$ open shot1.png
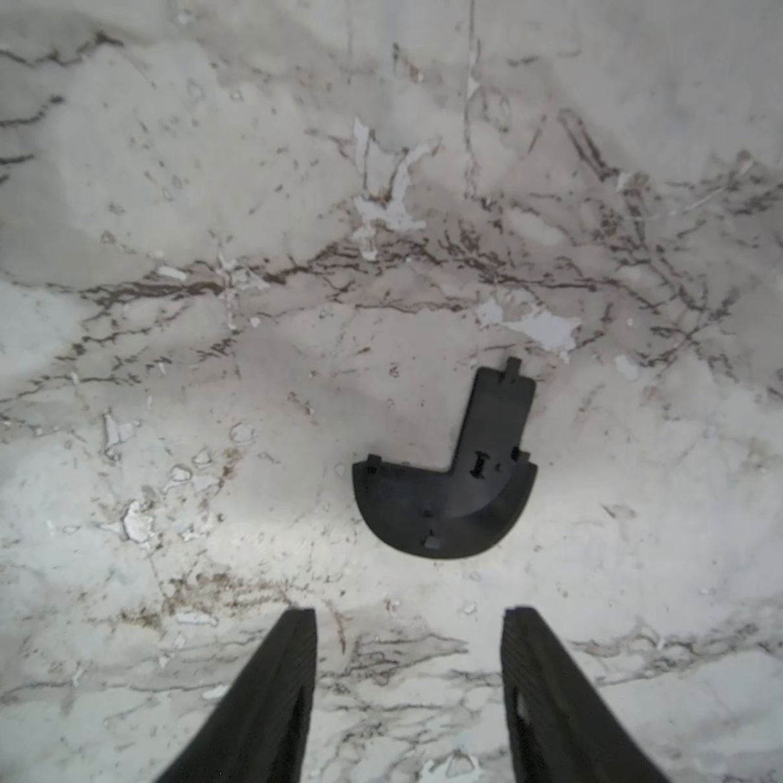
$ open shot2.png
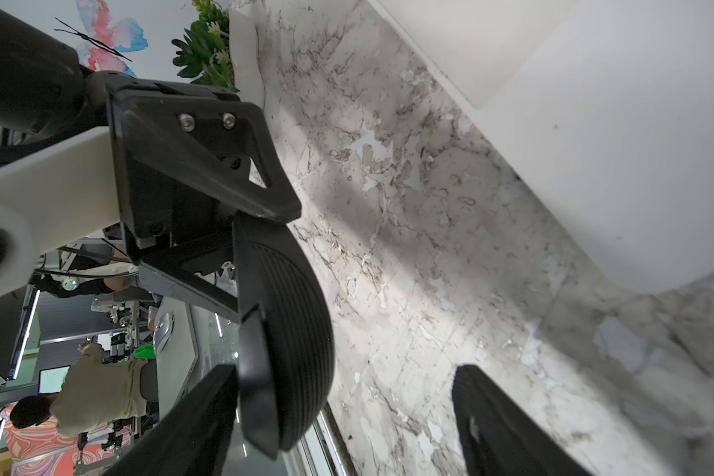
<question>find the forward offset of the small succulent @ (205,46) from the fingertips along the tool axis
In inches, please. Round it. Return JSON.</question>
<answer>{"answer_in": 13}</answer>
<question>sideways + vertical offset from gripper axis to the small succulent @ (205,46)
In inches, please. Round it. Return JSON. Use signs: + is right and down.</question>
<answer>{"right_in": -6, "down_in": -4}</answer>
